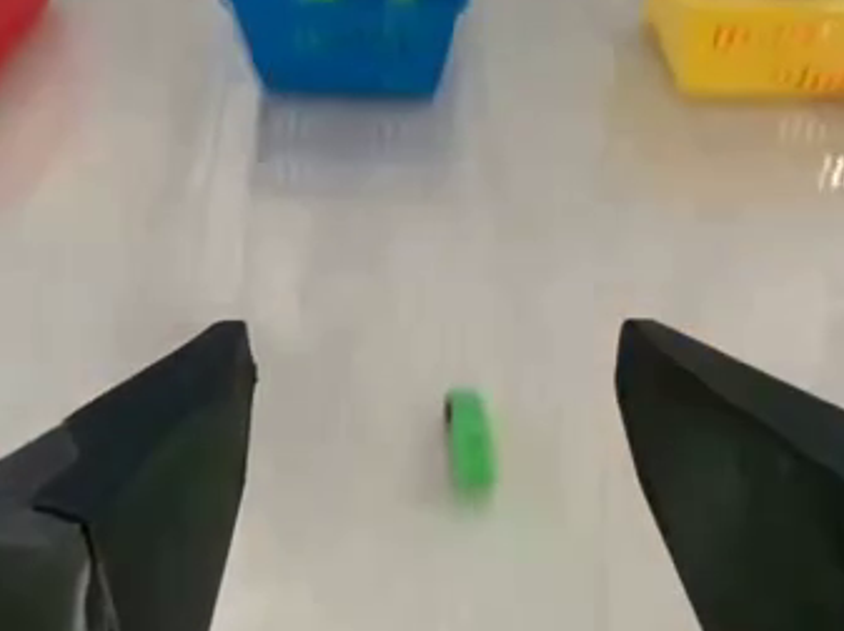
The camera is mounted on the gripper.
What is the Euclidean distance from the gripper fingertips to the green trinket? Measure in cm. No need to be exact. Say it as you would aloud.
Fifteen centimetres
